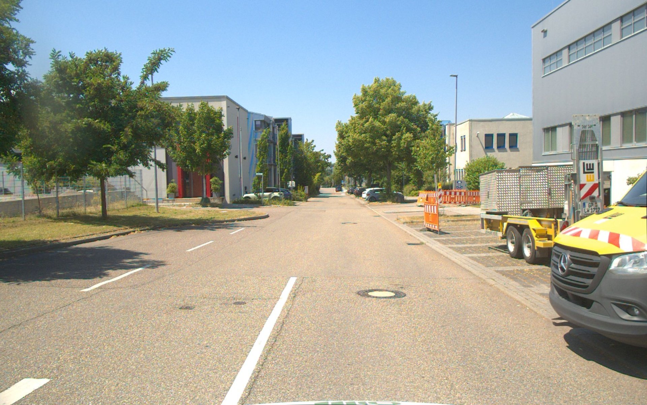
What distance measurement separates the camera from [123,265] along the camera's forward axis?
11521mm

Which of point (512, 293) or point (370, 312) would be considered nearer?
point (370, 312)

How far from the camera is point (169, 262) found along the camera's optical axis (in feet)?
40.3

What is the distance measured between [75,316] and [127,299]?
120cm

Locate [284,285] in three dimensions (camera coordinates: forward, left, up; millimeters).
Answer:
(9372, 764, -1405)

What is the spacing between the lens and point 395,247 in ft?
52.3

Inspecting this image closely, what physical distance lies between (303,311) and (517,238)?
23.5 feet

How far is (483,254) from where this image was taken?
44.7 ft

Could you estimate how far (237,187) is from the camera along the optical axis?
55760 mm

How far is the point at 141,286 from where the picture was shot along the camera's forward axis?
9.24 m

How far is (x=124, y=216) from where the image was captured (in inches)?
1012

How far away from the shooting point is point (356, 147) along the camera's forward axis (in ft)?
169

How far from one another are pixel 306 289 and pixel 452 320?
9.30ft

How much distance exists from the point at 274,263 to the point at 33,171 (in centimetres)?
1387

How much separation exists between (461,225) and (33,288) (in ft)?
58.2

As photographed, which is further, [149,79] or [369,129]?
[369,129]

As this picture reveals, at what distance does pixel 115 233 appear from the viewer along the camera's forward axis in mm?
19030

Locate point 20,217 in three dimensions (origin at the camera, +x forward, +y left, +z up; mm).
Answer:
(21914, 12430, -714)

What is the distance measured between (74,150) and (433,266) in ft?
51.8

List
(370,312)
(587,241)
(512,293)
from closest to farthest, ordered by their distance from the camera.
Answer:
(587,241), (370,312), (512,293)

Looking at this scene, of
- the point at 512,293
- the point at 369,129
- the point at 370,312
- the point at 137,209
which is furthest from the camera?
the point at 369,129

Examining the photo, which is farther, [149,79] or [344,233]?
[149,79]

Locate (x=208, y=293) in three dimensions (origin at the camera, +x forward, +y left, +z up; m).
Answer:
(8.57, 1.90, -1.41)
